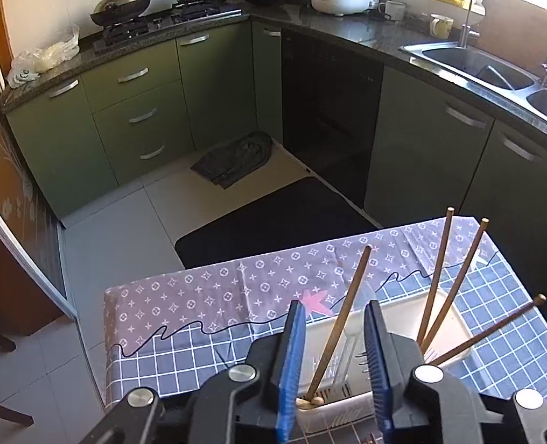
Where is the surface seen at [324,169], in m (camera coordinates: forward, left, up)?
(1.541, -0.239, 0.249)

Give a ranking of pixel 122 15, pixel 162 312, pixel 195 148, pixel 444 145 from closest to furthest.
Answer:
pixel 162 312
pixel 444 145
pixel 122 15
pixel 195 148

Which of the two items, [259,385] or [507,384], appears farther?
[507,384]

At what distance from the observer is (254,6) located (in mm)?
1556

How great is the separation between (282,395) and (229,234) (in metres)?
1.422

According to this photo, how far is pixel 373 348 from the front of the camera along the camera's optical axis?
93mm

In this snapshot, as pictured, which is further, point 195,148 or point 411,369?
point 195,148

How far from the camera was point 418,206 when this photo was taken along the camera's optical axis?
1086 mm

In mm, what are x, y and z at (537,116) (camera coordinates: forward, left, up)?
(600, -642, 276)

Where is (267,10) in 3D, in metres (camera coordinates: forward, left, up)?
(1.437, 0.077, 1.068)

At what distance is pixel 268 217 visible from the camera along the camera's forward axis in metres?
1.528

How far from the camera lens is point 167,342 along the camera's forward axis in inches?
15.55

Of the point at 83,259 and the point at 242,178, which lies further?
the point at 242,178

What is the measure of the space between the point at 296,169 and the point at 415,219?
79.4cm

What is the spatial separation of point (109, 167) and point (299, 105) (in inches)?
39.94

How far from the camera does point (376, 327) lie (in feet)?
0.322

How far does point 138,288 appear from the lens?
45.5 cm

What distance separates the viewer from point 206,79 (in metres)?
1.566

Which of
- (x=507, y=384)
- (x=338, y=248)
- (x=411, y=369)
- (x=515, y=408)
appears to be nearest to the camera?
(x=515, y=408)

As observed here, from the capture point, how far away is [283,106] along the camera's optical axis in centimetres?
158.3

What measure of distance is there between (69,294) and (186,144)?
3.252 ft

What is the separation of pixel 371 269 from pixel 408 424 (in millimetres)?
399

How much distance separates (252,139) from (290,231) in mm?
769
